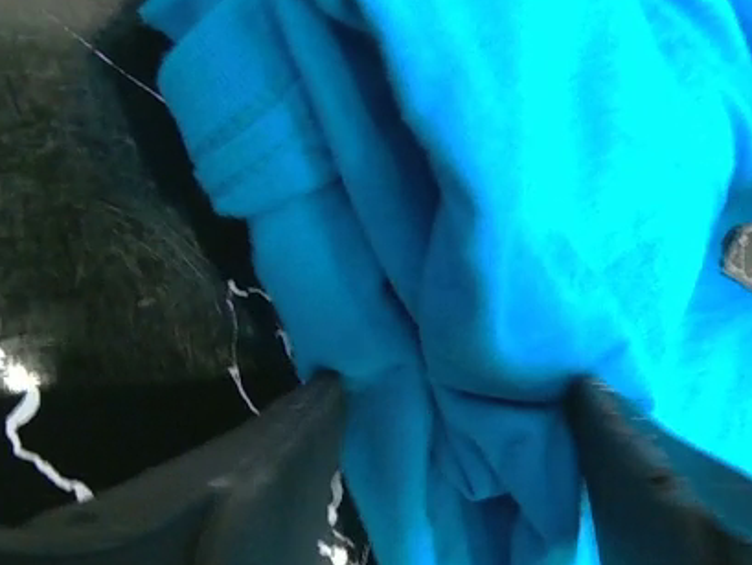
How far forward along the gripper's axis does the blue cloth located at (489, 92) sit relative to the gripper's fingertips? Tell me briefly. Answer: That'd be 16 millimeters.
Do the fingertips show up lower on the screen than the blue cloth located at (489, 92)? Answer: Yes.
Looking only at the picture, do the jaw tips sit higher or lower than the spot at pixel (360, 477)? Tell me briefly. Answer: In the picture, the jaw tips appear higher than the spot at pixel (360, 477).
